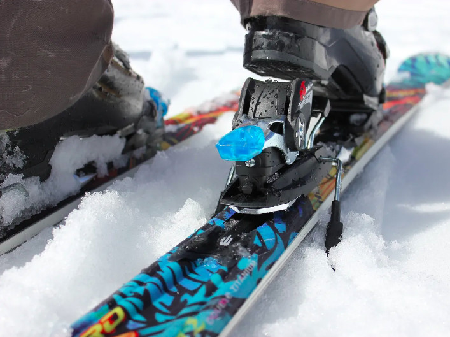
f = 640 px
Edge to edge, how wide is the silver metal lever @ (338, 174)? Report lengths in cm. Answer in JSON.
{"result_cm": 0.7}
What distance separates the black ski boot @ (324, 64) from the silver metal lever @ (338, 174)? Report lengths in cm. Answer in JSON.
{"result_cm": 15.1}
